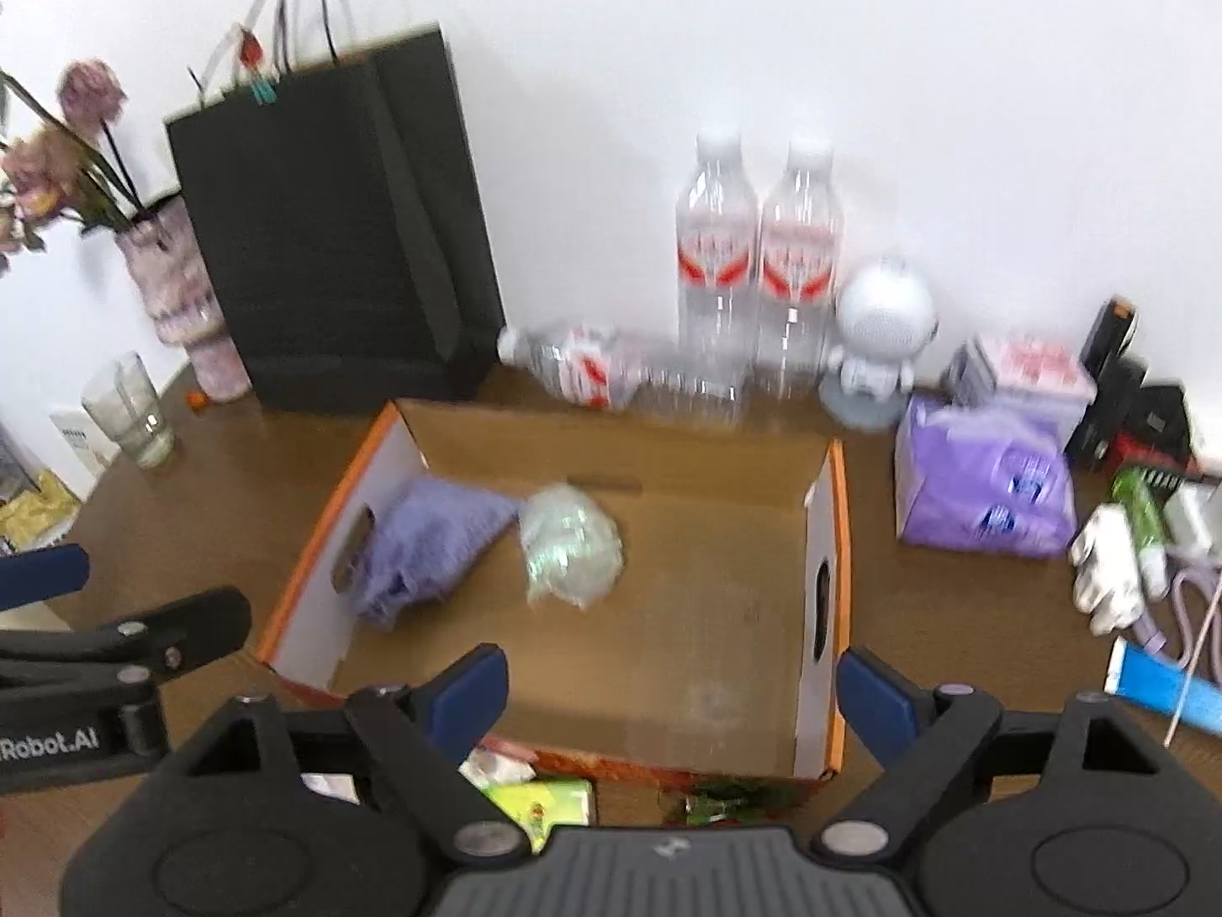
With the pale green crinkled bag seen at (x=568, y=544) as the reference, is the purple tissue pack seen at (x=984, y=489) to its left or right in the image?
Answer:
right
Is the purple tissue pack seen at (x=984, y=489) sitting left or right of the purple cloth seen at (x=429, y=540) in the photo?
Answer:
right
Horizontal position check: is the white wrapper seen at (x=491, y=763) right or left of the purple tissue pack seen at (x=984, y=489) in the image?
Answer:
left
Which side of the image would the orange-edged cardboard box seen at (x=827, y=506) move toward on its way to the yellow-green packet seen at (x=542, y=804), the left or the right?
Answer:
left
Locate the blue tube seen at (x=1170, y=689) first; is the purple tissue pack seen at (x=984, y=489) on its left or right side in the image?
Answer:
left
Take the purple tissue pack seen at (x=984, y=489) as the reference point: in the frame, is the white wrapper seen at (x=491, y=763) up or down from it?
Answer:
down
